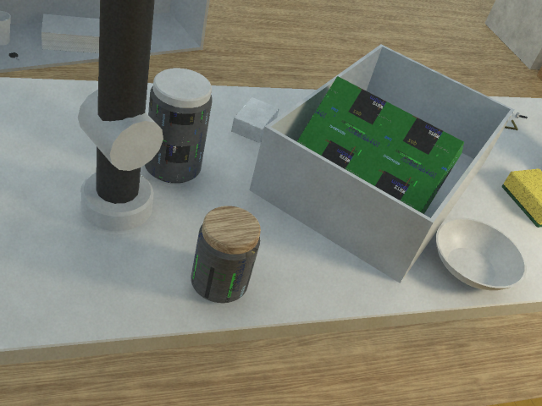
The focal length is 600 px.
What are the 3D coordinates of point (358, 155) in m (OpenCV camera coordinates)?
(0.125, -0.068, 0.862)

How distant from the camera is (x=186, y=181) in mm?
887

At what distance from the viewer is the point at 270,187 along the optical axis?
88.2 cm

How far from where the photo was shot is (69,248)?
2.495 feet

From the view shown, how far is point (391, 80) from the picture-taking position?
3.639ft

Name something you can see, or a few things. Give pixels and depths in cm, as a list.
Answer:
- box [382, 144]: 85.6 cm
- jar [225, 254]: 68.5 cm
- bowl [480, 255]: 90.5 cm
- block [254, 119]: 99.6 cm

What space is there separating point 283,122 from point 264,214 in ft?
0.447

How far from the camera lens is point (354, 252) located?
0.853 meters

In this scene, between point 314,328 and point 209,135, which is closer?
point 314,328

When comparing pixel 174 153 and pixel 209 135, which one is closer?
pixel 174 153

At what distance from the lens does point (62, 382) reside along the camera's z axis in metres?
1.316

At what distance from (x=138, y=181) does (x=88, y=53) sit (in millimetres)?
1647

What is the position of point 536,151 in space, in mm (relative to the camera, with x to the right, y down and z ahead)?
(512, -99, 1163)

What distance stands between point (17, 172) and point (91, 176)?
4.48 inches

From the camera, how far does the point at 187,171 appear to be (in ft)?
2.863

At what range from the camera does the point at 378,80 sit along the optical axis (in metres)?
1.124

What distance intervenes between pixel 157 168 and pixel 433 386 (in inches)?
39.22

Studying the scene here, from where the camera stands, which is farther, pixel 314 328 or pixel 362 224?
pixel 362 224
